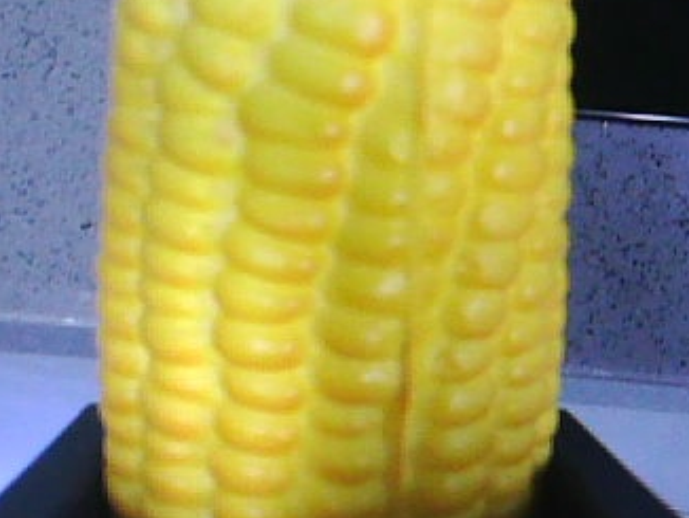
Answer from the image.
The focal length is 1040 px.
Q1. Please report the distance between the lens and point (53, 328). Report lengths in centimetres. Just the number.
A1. 31.4

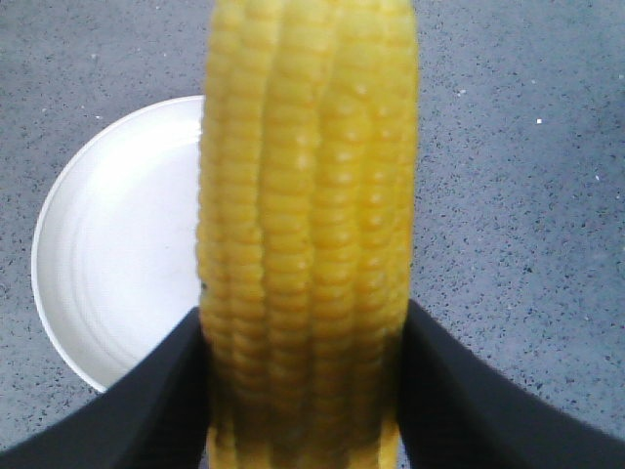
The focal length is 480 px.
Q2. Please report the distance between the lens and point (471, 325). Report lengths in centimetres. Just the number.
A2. 30.1

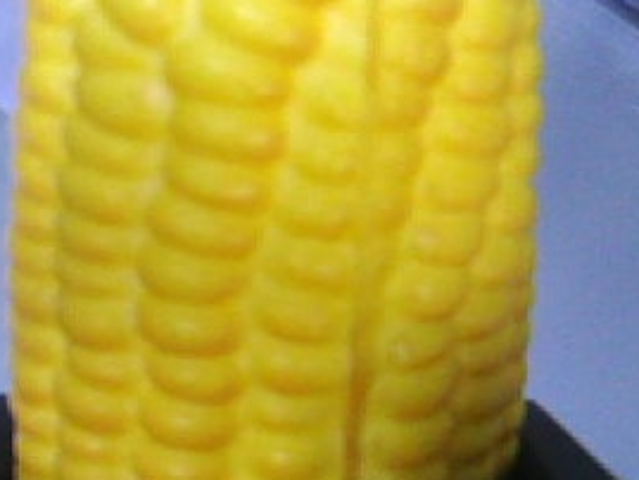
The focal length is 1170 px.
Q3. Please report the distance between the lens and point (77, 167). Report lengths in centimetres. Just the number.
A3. 8.7

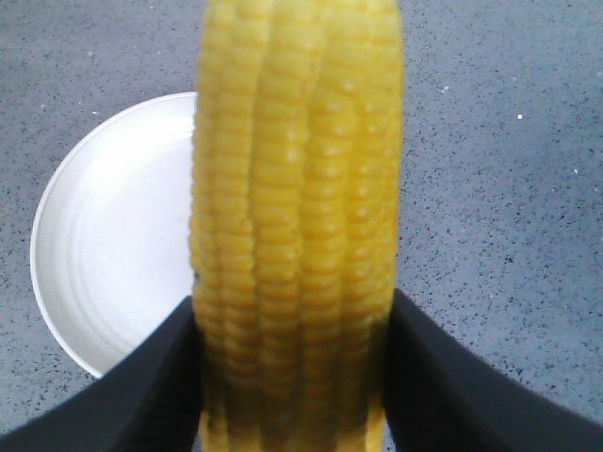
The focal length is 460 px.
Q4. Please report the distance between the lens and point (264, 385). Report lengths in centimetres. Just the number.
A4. 9.7

